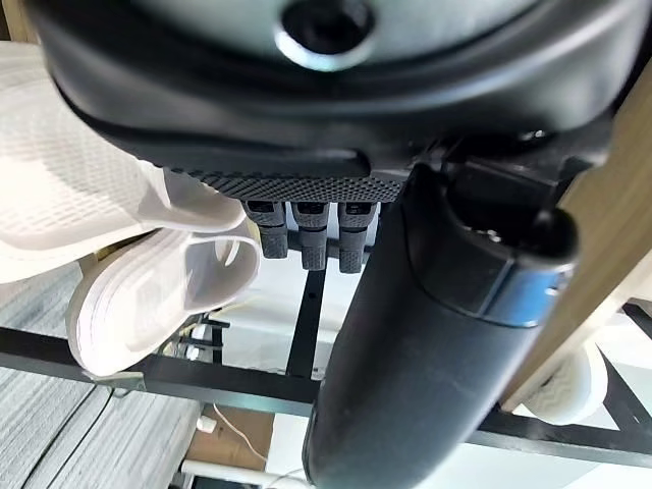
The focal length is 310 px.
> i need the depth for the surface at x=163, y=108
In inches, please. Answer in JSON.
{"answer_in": 1.9}
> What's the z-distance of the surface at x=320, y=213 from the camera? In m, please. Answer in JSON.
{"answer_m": 0.139}
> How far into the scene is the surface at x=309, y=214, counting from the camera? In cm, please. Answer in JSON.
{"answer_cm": 13.8}
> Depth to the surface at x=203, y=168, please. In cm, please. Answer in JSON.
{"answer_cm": 6.2}
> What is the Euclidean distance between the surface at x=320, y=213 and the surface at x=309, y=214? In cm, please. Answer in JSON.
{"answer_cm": 0.5}
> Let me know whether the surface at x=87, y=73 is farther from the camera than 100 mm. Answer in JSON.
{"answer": false}
